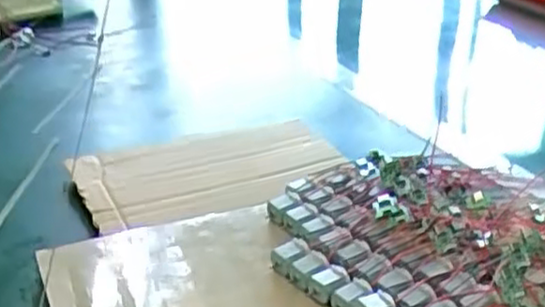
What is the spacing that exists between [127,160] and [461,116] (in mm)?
1112

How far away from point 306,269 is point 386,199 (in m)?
0.086

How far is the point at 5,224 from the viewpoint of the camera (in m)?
0.567

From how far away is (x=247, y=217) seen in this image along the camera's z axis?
549mm

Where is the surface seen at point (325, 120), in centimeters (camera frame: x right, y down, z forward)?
(5.0, -3.1, 69.7)

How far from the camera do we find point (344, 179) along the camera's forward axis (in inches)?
22.21

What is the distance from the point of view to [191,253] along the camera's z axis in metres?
0.519

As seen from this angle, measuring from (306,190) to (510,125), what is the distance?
3.930 ft

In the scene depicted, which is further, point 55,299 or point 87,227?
point 87,227

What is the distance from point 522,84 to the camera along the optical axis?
147.3cm

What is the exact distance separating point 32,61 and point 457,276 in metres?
0.575

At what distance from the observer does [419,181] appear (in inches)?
22.26

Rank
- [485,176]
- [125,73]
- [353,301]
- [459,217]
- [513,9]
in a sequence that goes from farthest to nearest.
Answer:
[513,9] → [125,73] → [485,176] → [459,217] → [353,301]

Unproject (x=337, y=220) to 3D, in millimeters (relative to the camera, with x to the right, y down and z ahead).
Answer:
(46, 47, 517)

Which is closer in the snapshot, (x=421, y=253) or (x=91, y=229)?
(x=421, y=253)

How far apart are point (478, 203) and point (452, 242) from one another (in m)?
0.055

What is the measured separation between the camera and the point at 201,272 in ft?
1.640

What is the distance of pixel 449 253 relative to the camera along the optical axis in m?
0.475

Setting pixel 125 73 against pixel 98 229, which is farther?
pixel 125 73

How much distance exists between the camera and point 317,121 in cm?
70.4

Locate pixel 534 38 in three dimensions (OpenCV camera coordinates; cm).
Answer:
(48.0, -21.0, 132.2)

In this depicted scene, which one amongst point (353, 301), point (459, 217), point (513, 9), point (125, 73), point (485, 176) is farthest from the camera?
point (513, 9)

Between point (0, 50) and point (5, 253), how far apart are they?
1.288ft
